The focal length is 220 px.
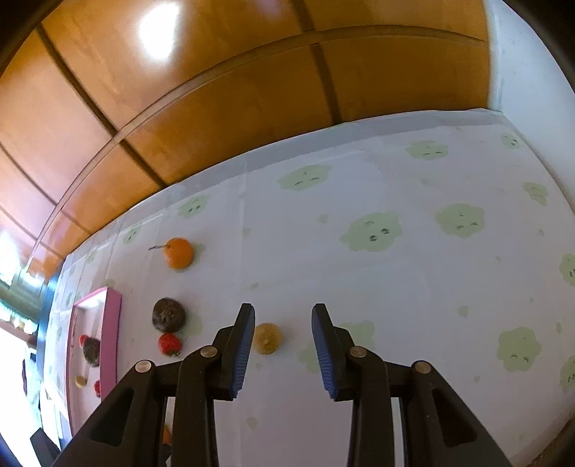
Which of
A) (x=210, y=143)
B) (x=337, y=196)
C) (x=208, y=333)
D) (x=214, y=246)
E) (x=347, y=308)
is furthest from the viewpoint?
(x=210, y=143)

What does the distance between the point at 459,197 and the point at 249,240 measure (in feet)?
0.84

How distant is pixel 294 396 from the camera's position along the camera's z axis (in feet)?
0.52

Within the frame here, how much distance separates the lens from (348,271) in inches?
7.83

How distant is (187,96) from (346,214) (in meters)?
0.31

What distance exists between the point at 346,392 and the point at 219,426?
173 millimetres

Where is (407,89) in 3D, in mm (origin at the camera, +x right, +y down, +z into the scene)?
(219, -284, 266)

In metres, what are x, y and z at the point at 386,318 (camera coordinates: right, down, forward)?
(0.087, 0.057, 0.166)

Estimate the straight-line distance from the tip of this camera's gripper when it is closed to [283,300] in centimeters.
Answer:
7.8

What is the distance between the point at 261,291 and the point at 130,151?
394 millimetres

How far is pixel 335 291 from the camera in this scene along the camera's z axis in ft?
0.63

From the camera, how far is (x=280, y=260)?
0.23m

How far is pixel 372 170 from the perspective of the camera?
24.8 centimetres

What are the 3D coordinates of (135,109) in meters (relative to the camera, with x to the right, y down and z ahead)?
(-0.260, -0.250, 0.264)

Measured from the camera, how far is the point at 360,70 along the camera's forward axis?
25.0 centimetres

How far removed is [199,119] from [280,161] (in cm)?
17.0

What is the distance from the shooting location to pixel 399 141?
25.9 cm

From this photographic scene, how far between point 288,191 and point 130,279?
28.8 cm

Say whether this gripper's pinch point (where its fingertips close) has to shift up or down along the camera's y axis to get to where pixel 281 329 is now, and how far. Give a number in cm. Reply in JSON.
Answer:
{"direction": "down", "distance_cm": 3.5}

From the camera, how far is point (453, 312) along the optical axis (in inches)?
5.68

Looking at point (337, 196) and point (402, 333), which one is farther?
point (337, 196)

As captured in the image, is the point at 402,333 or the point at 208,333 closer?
the point at 402,333

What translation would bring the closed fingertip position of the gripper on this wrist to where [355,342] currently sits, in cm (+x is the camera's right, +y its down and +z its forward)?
(5.9, 3.9, 3.6)

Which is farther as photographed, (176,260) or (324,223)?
(176,260)

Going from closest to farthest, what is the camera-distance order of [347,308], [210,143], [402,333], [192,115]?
1. [402,333]
2. [347,308]
3. [192,115]
4. [210,143]

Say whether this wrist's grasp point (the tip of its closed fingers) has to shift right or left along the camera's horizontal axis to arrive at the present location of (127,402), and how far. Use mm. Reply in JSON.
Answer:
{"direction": "left", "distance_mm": 53}

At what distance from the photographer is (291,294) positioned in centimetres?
20.7
